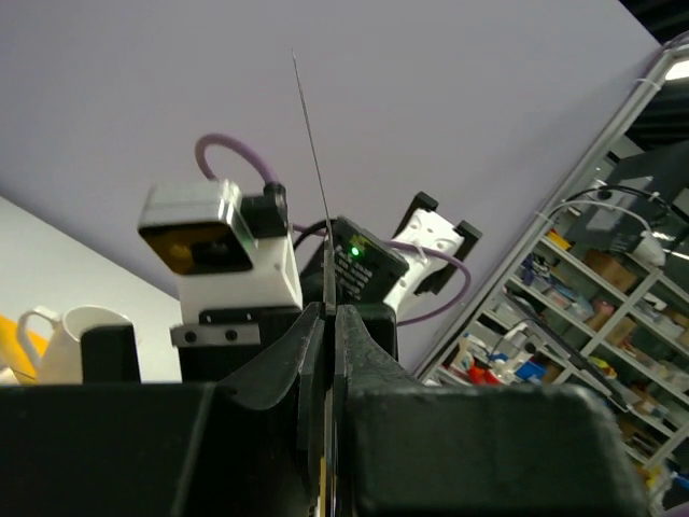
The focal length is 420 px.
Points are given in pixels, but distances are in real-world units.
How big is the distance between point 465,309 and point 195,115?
0.684 metres

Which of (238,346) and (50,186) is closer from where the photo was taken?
(238,346)

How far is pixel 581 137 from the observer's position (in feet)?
2.725

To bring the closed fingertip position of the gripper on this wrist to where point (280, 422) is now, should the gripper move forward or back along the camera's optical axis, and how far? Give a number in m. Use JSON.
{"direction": "back", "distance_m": 0.096}

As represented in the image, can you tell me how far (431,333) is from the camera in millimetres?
978

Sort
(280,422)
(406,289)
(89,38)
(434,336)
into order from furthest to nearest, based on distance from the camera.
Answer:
(434,336) → (89,38) → (406,289) → (280,422)

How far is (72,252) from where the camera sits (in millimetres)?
766

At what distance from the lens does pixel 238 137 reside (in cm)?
79.2

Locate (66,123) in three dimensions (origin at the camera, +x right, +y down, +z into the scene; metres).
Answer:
(-0.519, -0.260, 0.768)

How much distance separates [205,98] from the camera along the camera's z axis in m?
0.769

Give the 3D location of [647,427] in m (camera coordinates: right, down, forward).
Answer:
(2.978, 1.613, 4.137)

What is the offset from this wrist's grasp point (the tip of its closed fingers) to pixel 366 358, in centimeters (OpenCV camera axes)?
(1.0, 0.4, -5.8)

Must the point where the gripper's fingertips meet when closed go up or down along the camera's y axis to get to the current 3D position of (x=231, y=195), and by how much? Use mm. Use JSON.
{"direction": "up", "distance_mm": 46}

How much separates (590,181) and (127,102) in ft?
3.058

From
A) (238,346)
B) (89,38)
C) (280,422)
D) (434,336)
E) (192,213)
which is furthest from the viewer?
(434,336)

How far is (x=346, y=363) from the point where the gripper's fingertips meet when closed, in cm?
6.1

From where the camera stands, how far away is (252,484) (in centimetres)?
5.3

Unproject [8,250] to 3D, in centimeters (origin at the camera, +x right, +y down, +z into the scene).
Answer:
(-54.1, -2.3, 66.4)

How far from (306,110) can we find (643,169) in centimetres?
67.6

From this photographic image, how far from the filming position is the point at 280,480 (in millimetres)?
64

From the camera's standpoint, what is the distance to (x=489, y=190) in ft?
2.781

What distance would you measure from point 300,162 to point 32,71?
497mm

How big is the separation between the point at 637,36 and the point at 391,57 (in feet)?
1.535

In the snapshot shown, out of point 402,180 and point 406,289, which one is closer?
point 406,289

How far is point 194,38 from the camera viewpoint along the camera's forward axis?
0.741 metres

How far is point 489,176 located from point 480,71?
19.6cm

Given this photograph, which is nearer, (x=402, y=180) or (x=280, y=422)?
(x=280, y=422)
